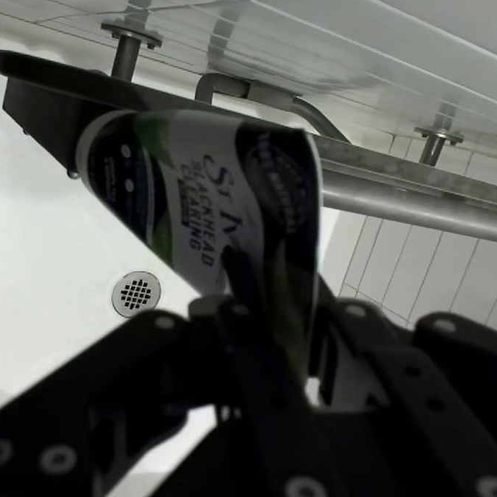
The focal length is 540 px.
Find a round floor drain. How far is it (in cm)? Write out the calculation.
Location: (137, 290)
Edge pixels: (112, 302), (158, 284)
Apparent size = sqrt((158 - 112)^2 + (302 - 284)^2) = 49 px
Actual size: about 11.4 cm
Depth = focal length * actual size / apparent size = 540 * 11.4 / 49 = 125.6 cm
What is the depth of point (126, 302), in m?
1.233
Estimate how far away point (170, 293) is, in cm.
128.2
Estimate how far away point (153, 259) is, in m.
1.231
